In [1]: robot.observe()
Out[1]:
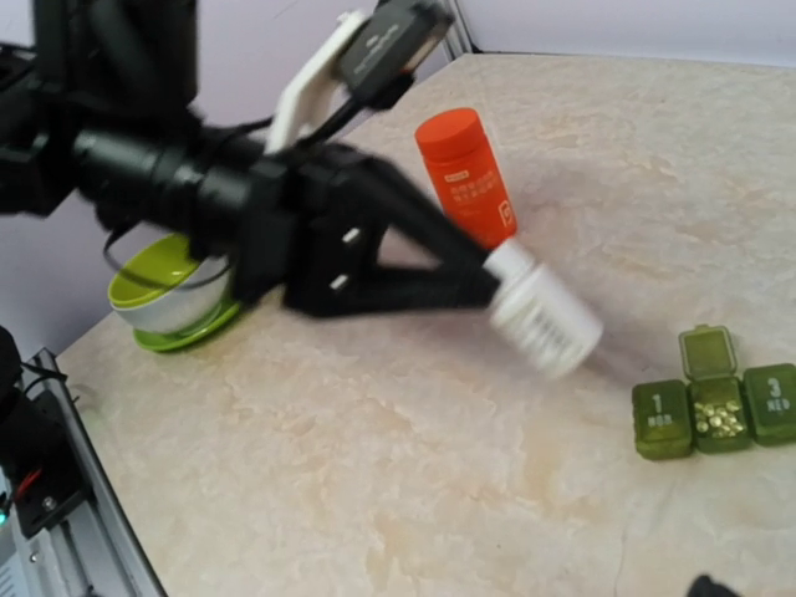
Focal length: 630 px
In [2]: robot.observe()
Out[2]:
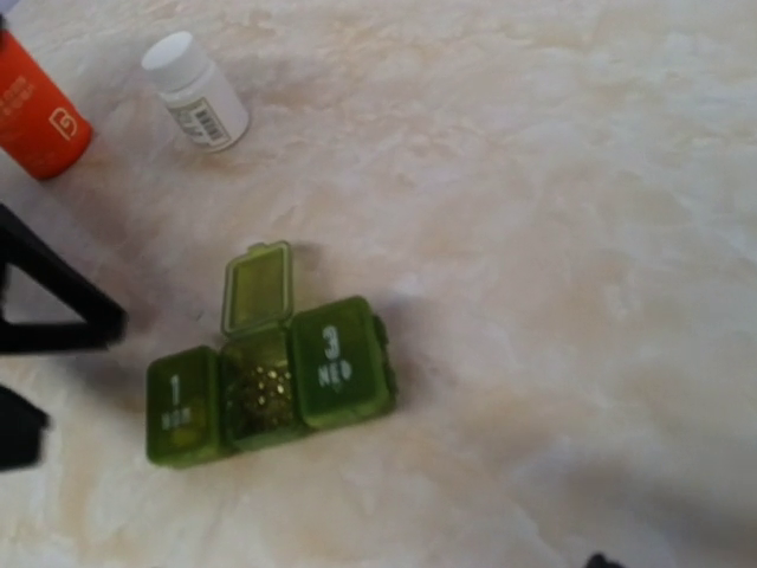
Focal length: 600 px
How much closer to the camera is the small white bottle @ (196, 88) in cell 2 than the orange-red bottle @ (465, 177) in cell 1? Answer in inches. 7.5 inches.
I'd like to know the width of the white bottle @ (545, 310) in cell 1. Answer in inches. ~1.3 inches.
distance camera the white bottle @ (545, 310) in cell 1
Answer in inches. ~10.0 inches.
